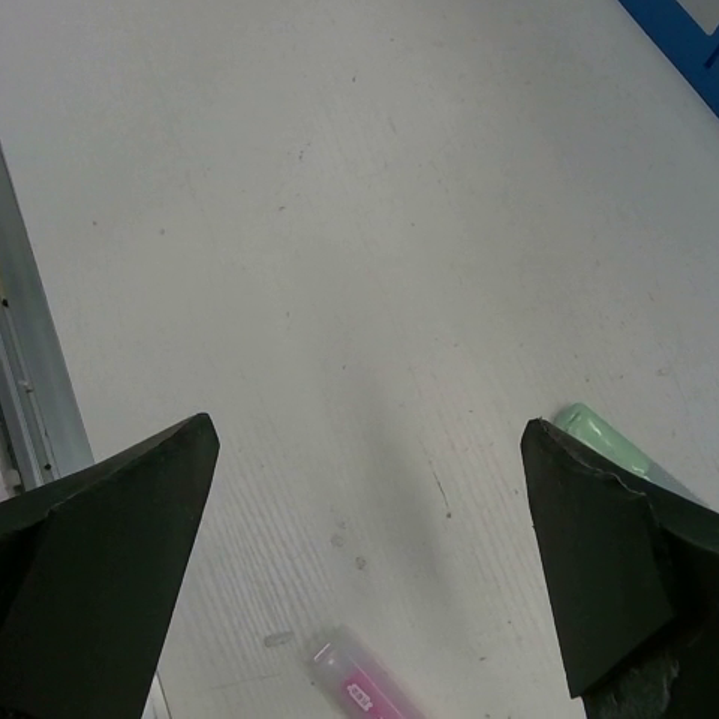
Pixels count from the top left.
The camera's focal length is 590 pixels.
Q: If I widen the canvas only on the side opposite where the green highlighter near 577,420 lies relative to the gripper, do I extend the right or left edge?
A: left
Q: If the image were flipped horizontally, which would be further left, the pink highlighter near 354,680 or the green highlighter near 577,420?
A: the green highlighter
